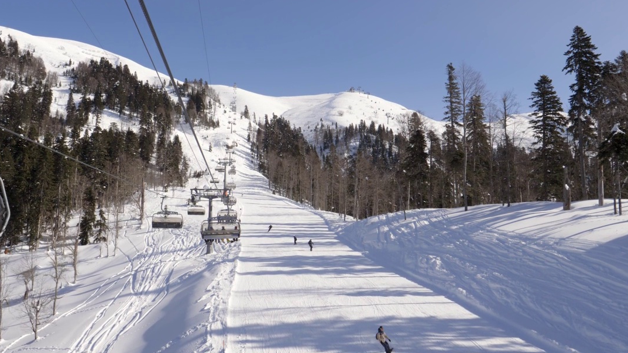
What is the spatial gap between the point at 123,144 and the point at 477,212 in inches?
2434

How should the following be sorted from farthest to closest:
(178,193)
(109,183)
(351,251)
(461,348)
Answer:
(178,193) > (109,183) > (351,251) > (461,348)

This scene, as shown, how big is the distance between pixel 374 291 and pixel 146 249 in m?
27.9

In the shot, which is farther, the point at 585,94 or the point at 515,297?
the point at 585,94

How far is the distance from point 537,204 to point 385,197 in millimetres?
31571

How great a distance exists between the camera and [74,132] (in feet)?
232

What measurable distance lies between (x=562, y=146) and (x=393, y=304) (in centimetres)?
3222

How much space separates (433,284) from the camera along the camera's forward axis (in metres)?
19.6

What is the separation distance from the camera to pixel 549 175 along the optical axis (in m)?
38.2

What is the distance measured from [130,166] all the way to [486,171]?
174ft

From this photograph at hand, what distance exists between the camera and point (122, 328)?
18.6 metres

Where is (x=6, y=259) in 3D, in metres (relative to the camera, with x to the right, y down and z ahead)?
(-30.91, 8.34, 32.62)

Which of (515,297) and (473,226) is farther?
(473,226)

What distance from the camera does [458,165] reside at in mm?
39935

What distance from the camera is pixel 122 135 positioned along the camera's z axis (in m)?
69.0

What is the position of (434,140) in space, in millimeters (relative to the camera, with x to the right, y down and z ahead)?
(15991, -4806, 47146)

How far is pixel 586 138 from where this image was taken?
3584 centimetres

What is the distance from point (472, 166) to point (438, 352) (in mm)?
34121

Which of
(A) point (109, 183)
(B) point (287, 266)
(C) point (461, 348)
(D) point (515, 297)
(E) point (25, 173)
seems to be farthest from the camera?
(A) point (109, 183)

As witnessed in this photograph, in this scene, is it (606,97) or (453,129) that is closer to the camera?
(606,97)

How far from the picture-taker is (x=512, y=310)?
15.5 metres

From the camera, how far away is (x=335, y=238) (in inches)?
1382

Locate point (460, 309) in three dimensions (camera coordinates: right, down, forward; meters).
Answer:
(6.64, 6.09, 16.21)
